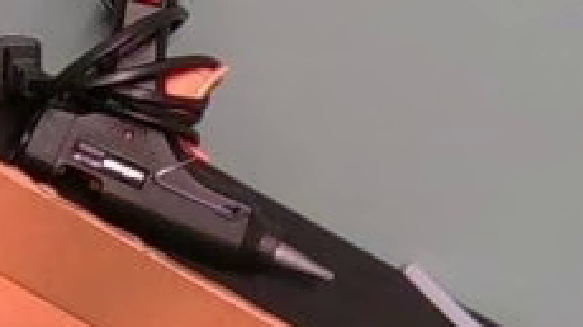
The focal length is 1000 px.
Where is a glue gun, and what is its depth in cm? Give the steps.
Position in the image: (110, 135)
Edges: (15, 152), (224, 72)
Apparent span = √((224 − 15)² + (152 − 72)²) = 224 px
True span ≈ 8.1 cm
Distance = focal length × true span ÷ apparent span = 1000 × 8.1 ÷ 224 = 36.2 cm
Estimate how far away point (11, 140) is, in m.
0.383
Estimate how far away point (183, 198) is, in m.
0.362
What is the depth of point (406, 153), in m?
0.389
